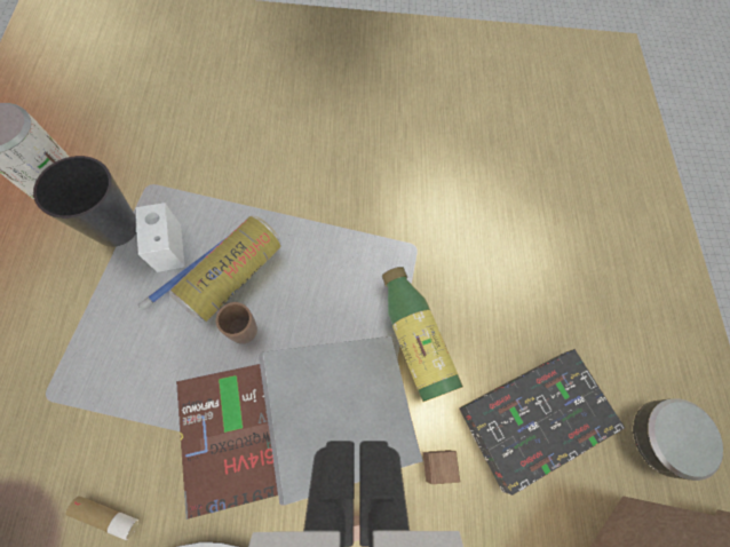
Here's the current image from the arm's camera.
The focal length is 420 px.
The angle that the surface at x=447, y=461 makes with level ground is 0 degrees.
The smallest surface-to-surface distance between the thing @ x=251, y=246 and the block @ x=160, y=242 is 2.6 cm.
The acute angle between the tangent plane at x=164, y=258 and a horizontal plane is 90 degrees.
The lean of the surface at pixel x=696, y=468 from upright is 90 degrees.
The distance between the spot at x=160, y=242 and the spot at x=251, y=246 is 10.0 cm.
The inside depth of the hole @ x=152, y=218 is 1.3 cm.
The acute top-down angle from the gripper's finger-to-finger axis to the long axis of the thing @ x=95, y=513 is 20 degrees.
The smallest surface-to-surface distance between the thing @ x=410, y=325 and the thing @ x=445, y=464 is 5.1 cm.
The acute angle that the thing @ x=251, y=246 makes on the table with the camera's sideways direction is 51 degrees.
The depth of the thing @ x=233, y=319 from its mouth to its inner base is 4.6 cm.
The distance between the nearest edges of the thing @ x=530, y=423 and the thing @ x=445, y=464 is 3.2 cm.
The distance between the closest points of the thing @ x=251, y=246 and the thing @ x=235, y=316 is 1.4 cm.
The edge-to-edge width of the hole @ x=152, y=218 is 1.6 cm.
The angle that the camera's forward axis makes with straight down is 22 degrees.
